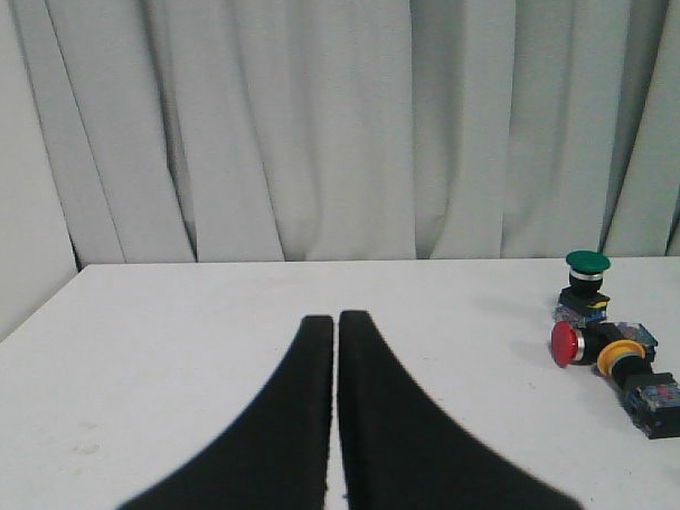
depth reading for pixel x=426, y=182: 66.2 cm.
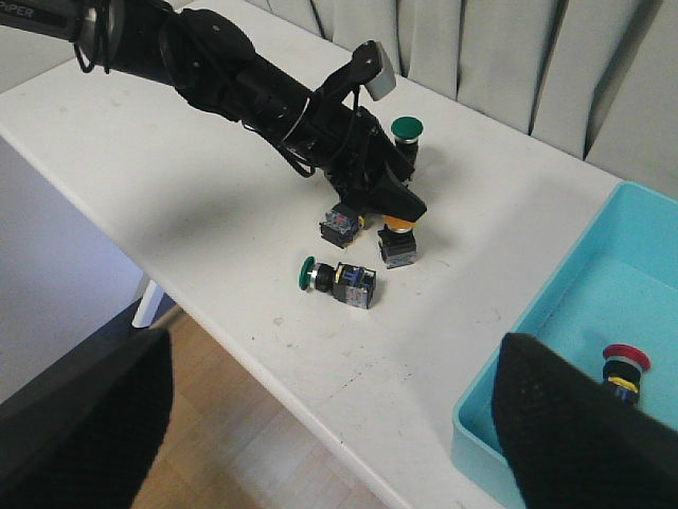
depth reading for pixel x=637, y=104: 55.4 cm.
